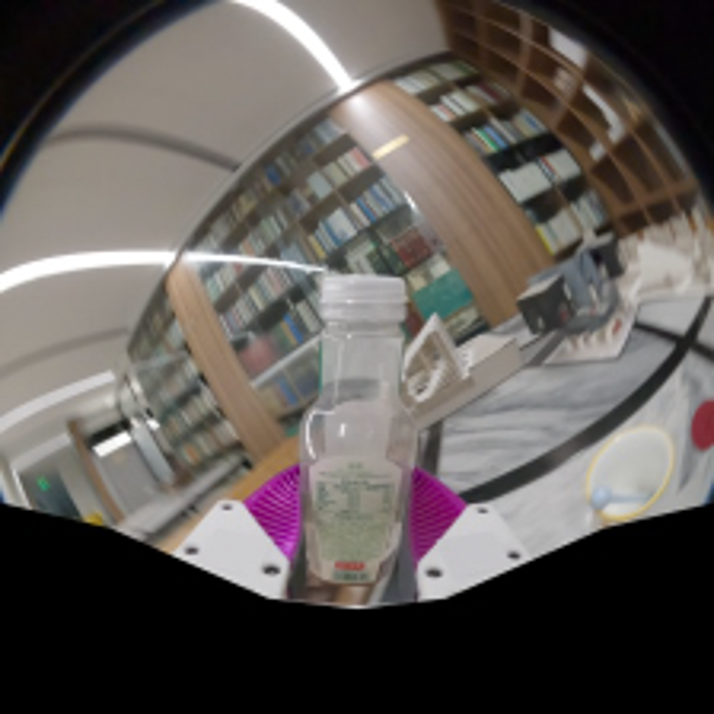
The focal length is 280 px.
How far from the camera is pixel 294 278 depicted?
2.442 meters

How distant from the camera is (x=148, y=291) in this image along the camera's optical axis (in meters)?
3.103

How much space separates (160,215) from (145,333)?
2.118m

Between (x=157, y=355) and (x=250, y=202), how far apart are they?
266.7cm

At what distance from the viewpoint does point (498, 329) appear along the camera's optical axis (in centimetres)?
124.2

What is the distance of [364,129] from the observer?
190.6 centimetres

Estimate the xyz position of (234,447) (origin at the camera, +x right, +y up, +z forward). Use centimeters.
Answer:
(-160.1, -119.2, 323.6)

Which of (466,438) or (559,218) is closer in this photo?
(466,438)

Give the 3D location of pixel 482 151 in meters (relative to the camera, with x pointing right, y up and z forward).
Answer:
(1.048, 1.710, 1.659)

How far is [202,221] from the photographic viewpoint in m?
2.628

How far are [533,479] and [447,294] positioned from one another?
6.313 ft

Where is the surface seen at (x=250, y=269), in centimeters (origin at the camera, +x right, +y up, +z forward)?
(-108.3, 87.6, 257.8)

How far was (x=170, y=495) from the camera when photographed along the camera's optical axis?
2.172m

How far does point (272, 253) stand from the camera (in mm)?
2460

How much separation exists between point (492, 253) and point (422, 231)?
58.1 cm

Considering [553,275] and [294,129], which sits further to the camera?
[294,129]

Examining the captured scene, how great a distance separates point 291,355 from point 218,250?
4.887ft

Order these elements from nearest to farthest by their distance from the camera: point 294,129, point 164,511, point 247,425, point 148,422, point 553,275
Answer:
1. point 553,275
2. point 164,511
3. point 294,129
4. point 247,425
5. point 148,422

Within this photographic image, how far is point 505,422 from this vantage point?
0.497 metres

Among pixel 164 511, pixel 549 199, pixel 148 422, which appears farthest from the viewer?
pixel 148 422

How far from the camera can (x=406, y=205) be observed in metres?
1.997

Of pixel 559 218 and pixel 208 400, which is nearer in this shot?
pixel 559 218

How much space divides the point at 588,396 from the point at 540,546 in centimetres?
29.8
